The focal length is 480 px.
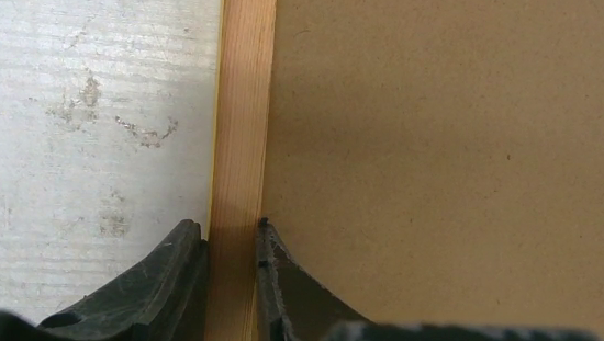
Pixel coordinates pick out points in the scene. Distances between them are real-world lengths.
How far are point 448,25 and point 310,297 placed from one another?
10.6cm

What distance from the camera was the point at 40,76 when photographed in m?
0.140

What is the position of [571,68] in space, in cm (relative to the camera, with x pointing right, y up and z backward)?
(8.7, 3.3, -16.6)

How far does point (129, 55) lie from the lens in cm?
14.5

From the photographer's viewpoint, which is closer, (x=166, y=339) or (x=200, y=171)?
(x=166, y=339)

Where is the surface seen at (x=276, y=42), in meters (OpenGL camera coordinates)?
(-0.008, 0.039, -0.145)

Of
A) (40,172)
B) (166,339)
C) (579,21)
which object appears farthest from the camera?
(579,21)

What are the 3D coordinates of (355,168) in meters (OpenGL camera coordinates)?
(0.016, 0.001, -0.155)

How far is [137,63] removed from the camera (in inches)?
5.73

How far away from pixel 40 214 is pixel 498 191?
5.95 inches

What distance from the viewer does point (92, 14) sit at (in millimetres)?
141

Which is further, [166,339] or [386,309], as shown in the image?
[386,309]

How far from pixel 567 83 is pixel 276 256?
0.389 feet

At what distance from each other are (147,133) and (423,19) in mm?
94

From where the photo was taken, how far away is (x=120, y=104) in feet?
0.478

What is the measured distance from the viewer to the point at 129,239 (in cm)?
15.2

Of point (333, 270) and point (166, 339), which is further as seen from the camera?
point (333, 270)

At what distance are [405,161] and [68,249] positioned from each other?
114 millimetres

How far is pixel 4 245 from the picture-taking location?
143mm

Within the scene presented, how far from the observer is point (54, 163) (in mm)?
144

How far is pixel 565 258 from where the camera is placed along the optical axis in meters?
0.175

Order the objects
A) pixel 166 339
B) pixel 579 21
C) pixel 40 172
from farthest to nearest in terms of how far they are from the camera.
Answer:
pixel 579 21 → pixel 40 172 → pixel 166 339

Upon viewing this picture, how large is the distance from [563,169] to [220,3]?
12.7cm
